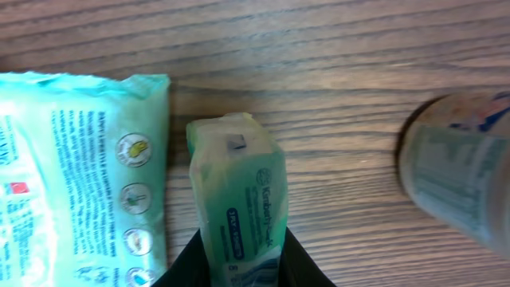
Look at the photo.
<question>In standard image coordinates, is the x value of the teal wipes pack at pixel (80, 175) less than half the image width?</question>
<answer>Yes</answer>
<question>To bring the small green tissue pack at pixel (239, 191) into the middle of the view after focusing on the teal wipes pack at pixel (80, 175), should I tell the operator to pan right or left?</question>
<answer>Right</answer>
